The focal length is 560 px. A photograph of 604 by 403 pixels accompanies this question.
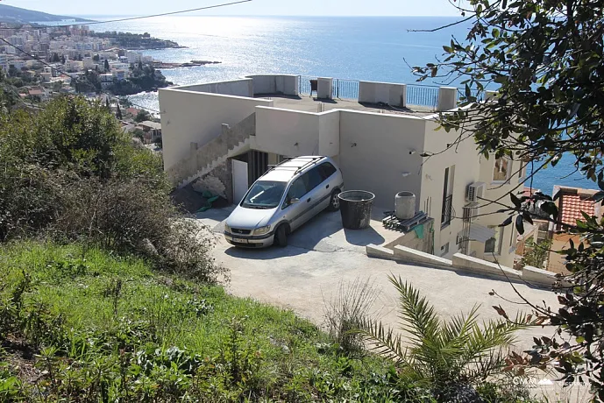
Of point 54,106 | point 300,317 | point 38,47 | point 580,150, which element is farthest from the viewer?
point 38,47

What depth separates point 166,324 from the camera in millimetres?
6238

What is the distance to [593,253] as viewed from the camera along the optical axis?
10.8 ft

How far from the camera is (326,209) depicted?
53.9 ft

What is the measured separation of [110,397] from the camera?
423 centimetres

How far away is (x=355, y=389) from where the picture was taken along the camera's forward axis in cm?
532

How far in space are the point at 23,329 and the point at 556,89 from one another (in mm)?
4916

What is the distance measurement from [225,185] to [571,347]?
1822 cm

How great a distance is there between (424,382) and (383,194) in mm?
12439

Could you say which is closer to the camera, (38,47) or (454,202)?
(454,202)

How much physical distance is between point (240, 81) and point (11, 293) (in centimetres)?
1986

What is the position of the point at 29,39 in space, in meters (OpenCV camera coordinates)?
(-30.02, -17.81, 61.47)

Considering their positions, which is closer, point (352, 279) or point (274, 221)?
point (352, 279)

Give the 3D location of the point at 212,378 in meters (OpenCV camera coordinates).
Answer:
(-0.76, 1.50, 4.74)

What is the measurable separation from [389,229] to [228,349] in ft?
34.3

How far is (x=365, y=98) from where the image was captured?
24.3 meters

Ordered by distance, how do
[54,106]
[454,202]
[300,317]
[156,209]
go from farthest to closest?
1. [454,202]
2. [54,106]
3. [156,209]
4. [300,317]

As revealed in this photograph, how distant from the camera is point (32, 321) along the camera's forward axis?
5.30 metres

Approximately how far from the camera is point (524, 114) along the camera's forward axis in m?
3.68

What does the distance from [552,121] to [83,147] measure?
11.5 metres

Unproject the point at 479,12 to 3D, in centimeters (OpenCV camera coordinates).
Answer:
(131, -140, 414)

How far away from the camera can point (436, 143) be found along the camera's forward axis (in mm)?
17141

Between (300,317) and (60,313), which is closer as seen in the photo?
(60,313)
